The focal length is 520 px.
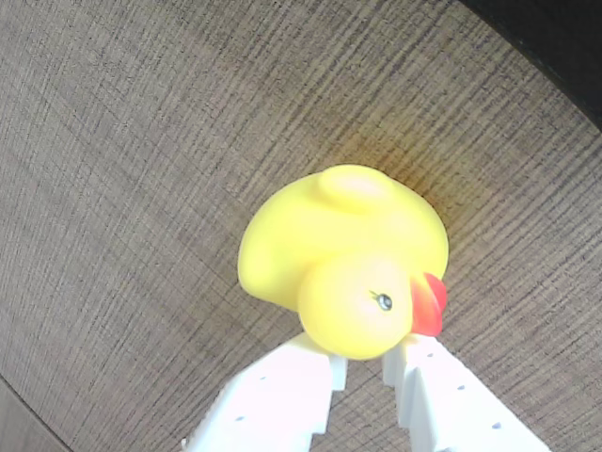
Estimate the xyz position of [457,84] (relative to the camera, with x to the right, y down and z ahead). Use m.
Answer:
(0.021, -0.025, 0.087)

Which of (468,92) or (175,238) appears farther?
(175,238)

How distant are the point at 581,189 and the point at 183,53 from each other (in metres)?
0.085

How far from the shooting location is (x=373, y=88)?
0.093 m

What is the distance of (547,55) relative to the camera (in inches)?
2.59

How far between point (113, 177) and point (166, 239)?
0.022m

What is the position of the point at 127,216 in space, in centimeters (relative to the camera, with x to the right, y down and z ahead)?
(-5.6, -0.2, 12.6)

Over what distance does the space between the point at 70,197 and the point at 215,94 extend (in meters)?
0.062

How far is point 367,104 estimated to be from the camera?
9.5cm

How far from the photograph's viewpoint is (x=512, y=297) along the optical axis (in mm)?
102

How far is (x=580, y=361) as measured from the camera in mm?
103

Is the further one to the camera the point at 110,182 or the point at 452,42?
the point at 110,182

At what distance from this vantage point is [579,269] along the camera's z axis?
0.307ft

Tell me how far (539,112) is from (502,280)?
0.117 ft

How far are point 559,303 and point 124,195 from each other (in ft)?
0.353

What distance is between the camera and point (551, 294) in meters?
0.098

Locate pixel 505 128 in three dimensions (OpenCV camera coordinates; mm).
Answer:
(30, -17, 88)

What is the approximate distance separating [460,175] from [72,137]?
3.91 inches

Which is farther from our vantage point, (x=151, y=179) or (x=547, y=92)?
(x=151, y=179)

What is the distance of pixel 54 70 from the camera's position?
0.114m

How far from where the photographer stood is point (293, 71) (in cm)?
9.6
